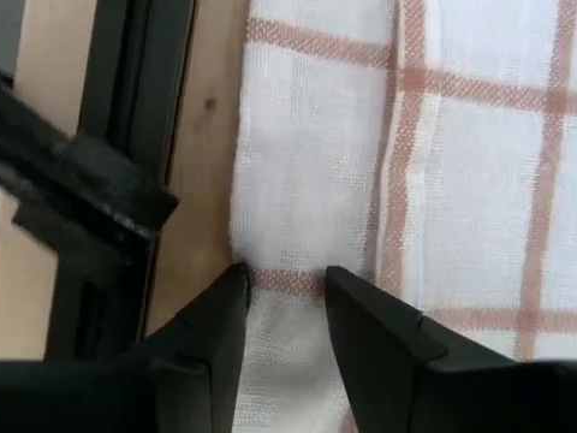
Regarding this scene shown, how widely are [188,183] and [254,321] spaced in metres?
0.042

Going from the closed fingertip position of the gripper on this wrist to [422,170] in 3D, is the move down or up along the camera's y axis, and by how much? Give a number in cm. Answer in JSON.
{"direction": "up", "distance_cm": 3.3}

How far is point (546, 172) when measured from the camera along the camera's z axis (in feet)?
0.404

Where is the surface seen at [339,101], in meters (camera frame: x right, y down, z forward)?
(0.014, -0.031, 0.108)

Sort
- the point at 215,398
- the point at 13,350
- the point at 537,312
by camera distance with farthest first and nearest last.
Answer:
the point at 537,312, the point at 13,350, the point at 215,398

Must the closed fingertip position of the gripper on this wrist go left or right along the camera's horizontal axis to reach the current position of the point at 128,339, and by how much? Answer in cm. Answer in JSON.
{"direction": "left", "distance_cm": 4.2}

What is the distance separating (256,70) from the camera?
0.101 meters

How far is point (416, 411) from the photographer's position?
0.206ft

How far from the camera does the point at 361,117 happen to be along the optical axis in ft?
0.359

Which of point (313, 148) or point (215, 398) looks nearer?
point (215, 398)

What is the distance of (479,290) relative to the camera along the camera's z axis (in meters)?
0.122

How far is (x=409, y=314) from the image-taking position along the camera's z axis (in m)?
0.078

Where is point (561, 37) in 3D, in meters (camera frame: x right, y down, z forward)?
(0.079, -0.052, 0.120)

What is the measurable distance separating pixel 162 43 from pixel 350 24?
0.164 ft

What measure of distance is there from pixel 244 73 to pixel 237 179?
2.7 cm

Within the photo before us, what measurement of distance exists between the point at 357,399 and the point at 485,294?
6.0 centimetres

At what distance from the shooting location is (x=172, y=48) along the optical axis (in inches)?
3.76

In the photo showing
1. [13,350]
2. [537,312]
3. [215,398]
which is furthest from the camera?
[537,312]

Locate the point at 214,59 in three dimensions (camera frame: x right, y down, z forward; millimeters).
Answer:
(-19, -41, 99)

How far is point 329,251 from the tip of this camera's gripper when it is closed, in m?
0.015

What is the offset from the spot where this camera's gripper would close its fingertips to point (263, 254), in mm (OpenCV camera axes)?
(-7, -10, -5)

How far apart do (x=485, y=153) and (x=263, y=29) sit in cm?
7.2

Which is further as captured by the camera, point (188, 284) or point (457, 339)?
point (188, 284)

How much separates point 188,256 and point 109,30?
0.060 meters

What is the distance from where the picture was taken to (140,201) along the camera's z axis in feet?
0.286

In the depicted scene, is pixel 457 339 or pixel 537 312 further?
pixel 537 312

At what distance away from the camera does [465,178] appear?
118mm
